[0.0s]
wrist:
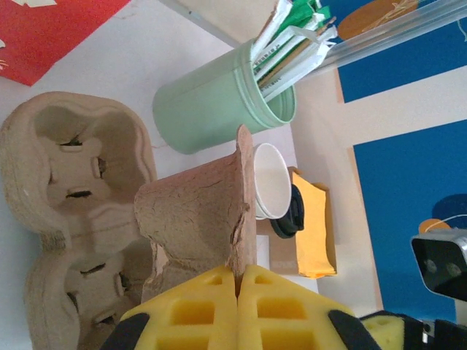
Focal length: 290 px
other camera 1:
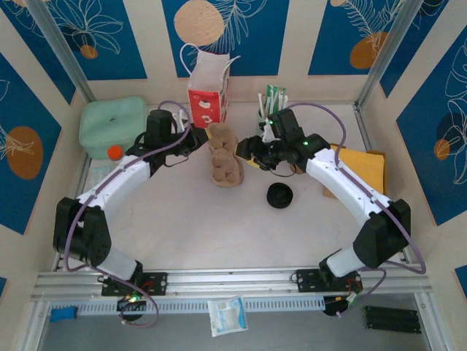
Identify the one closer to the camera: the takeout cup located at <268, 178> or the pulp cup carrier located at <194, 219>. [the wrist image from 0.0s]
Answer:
pulp cup carrier
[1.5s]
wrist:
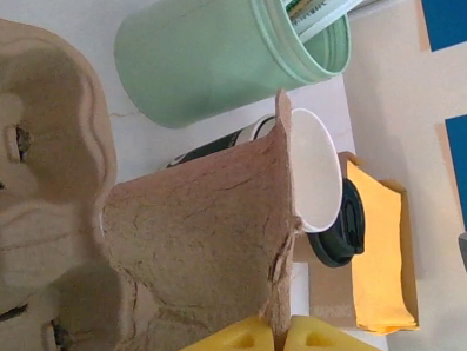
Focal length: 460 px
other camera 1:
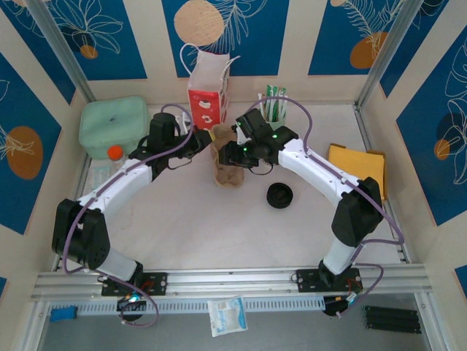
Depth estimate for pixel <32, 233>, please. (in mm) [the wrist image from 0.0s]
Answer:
243
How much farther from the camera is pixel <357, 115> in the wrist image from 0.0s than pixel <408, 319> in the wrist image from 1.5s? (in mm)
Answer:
94
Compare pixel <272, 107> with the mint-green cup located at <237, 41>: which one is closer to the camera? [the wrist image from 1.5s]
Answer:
mint-green cup located at <237, 41>
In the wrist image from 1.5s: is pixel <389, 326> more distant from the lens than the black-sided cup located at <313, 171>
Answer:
Yes.
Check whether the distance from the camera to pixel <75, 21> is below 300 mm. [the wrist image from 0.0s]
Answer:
Yes.
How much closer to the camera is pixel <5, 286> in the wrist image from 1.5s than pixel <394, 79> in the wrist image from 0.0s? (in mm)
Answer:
461
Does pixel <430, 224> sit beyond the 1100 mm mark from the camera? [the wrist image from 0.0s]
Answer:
No.
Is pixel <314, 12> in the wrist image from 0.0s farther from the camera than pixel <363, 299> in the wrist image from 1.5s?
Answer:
No.
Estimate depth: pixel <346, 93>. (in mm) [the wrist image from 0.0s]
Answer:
730
